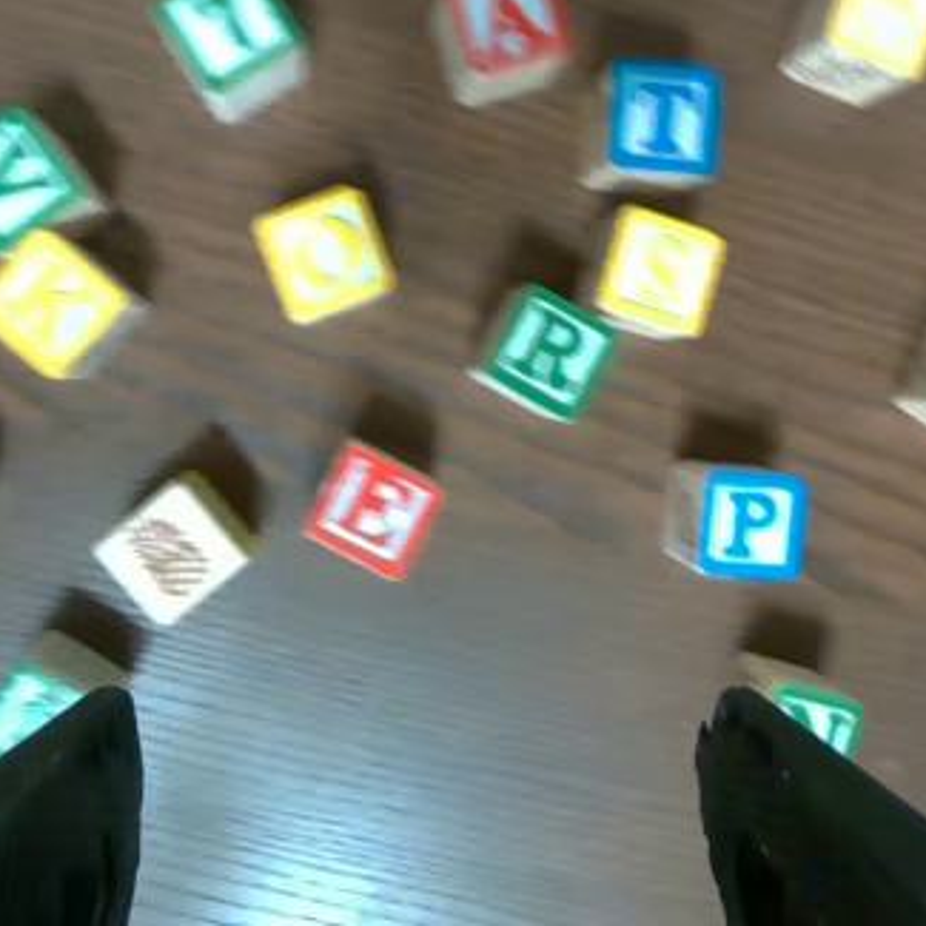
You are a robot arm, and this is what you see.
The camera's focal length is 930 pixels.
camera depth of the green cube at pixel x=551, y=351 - 26.1 centimeters
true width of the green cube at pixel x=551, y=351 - 3.3 centimeters
